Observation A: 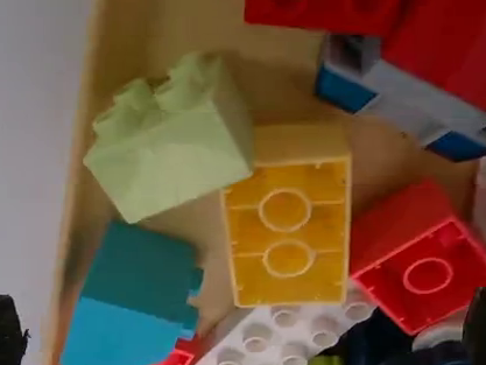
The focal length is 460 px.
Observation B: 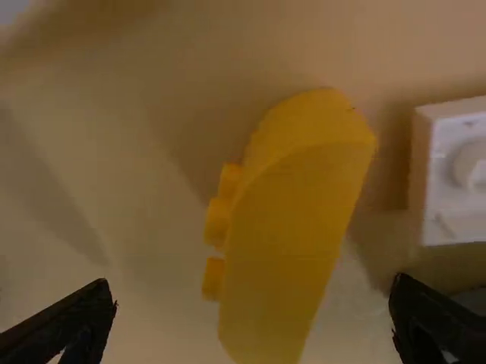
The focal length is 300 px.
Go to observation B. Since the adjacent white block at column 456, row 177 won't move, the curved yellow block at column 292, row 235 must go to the right in the image to meet it.
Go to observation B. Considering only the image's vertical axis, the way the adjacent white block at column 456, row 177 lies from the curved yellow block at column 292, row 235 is up.
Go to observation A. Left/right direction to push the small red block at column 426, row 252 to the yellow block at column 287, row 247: left.
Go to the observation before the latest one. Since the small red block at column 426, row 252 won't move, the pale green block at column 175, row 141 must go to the right in the image to meet it.
